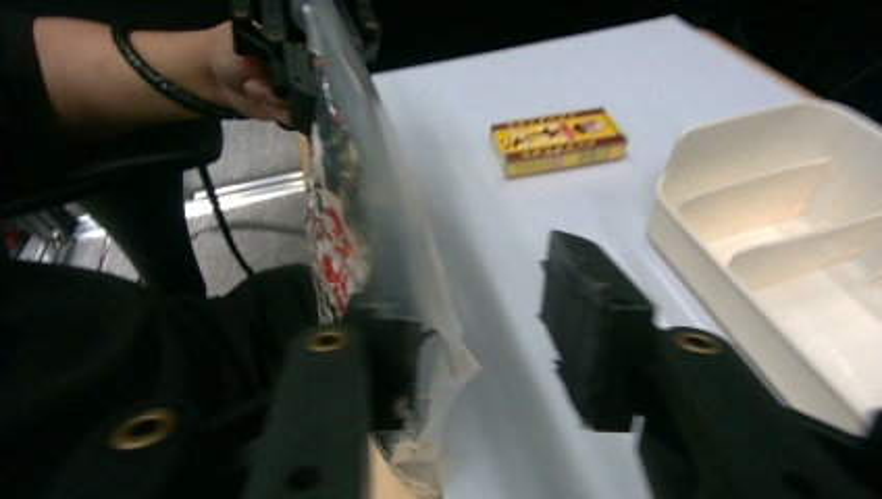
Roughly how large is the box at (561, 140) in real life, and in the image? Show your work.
Physical size ≈ 12.0 cm
Opposite edges: (498, 151), (619, 131)
Size in pixels = sqrt((619 - 498)^2 + (151 - 131)^2) = 123 px
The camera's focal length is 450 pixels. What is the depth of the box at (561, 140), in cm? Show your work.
Distance = focal length * physical size / size in pixels = 450 * 12.0 / 123 = 43.9 cm
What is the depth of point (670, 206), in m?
0.33
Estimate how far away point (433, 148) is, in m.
0.47
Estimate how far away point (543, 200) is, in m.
0.41
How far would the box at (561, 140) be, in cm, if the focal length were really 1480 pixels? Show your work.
Distance = focal length * physical size / size in pixels = 1480 * 12.0 / 123 = 144.4 cm
